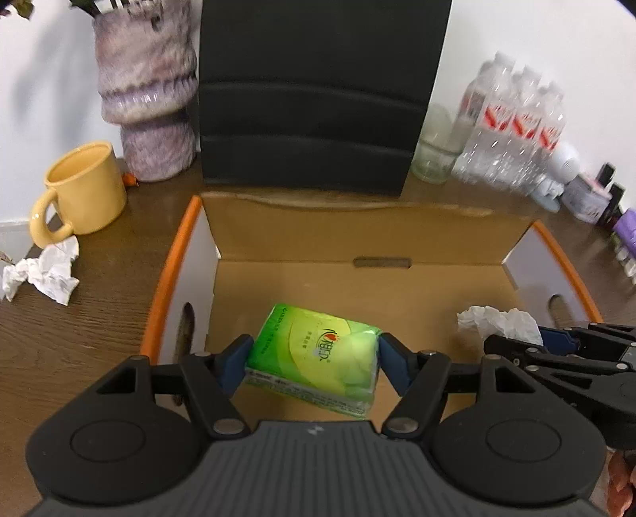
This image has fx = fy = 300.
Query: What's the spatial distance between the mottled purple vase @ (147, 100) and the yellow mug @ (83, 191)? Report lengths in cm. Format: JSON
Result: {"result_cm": 12.3}
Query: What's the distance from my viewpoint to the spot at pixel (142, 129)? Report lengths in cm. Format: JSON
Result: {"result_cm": 29.1}
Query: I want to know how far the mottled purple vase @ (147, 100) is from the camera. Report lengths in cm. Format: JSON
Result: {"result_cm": 25.6}
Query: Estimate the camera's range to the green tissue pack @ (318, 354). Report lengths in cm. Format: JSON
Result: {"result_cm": 13.9}
